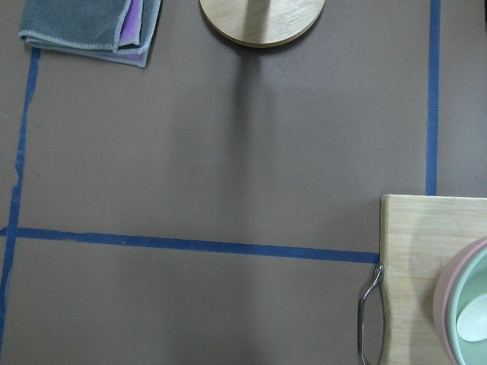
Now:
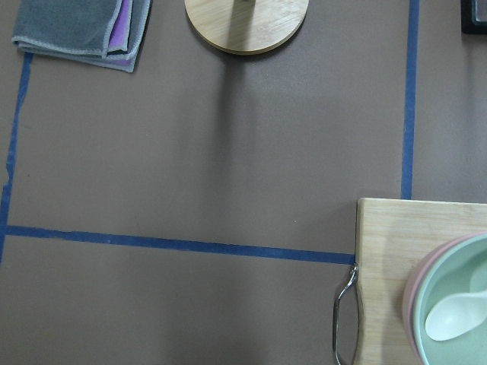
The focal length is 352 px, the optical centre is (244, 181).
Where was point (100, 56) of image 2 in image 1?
[110, 51]
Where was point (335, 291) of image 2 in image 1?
[360, 291]
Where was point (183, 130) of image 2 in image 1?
[199, 126]
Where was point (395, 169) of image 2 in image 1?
[419, 165]
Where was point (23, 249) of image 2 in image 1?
[35, 251]
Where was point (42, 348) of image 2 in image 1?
[56, 354]
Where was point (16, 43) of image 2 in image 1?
[23, 38]
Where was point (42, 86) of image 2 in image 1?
[51, 82]
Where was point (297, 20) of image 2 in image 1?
[316, 11]
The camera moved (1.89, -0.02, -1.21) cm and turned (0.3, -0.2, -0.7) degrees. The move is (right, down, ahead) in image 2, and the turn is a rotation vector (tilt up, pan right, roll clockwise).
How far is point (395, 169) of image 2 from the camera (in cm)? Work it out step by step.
Match in image 1: (419, 165)
Lens distortion: small
Without the rotation = (419, 165) rotated by (-0.3, 0.2, 0.7) degrees = (421, 169)
Shift in x = 421 - 395 = 26 px
Pixels from centre = 421 - 244 = 177 px
Depth = (focal length * move right - pixels from centre * move ahead) / shift = (352 * 1.89 - 177 * (-1.21)) / 26 = (665.28 - (-214.17)) / 26 = 879.45 / 26 = 33.8 cm
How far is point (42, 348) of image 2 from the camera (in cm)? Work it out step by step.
Match in image 1: (56, 354)
Lens distortion: small
Without the rotation = (56, 354) rotated by (-0.3, 0.2, 0.7) degrees = (55, 354)
Shift in x = 55 - 42 = 13 px
Pixels from centre = 55 - 244 = -189 px
Depth = (focal length * move right - pixels from centre * move ahead) / shift = (352 * 1.89 - (-189) * (-1.21)) / 13 = (665.28 - 228.69) / 13 = 436.59 / 13 = 33.6 cm
